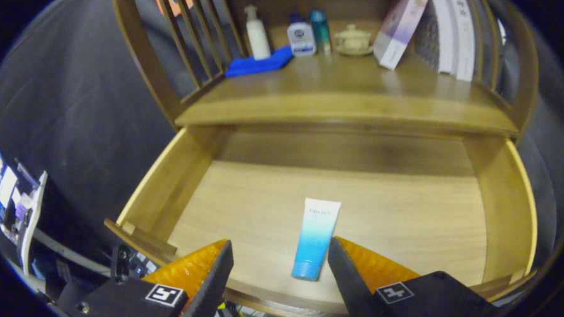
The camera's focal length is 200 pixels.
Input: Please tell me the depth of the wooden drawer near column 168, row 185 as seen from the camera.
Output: 28.0 cm
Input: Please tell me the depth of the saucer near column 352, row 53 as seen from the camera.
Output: 36.9 cm
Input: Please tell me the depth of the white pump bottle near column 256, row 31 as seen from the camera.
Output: 40.6 cm
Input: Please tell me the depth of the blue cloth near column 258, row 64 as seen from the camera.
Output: 38.9 cm
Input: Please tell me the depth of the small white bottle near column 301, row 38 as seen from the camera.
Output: 39.7 cm
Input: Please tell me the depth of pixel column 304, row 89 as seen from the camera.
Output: 28.6 cm
